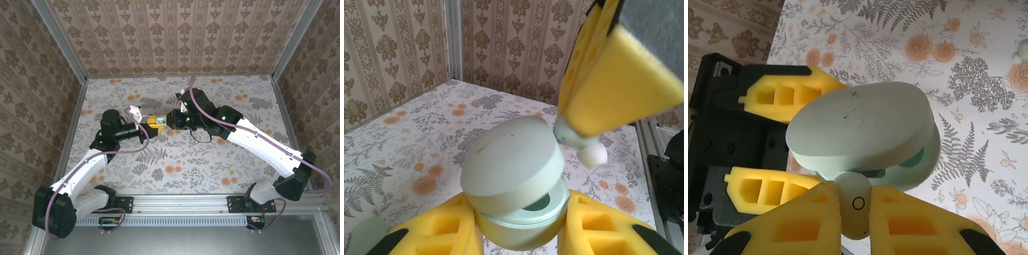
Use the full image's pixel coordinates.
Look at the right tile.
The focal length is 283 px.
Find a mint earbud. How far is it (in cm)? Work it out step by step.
Location: (856, 210)
Edge pixels: (851, 172), (861, 238)
Size in pixels = sqrt((861 - 851)^2 + (238 - 172)^2) = 67 px
Actual size: about 2.0 cm
Distance from the camera = focal length * actual size / size in pixels = 283 * 2.0 / 67 = 8.4 cm
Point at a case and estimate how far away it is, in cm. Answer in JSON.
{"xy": [863, 127], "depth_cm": 10.2}
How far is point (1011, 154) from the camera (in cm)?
31.8
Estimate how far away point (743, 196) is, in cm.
12.8
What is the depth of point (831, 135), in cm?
10.5
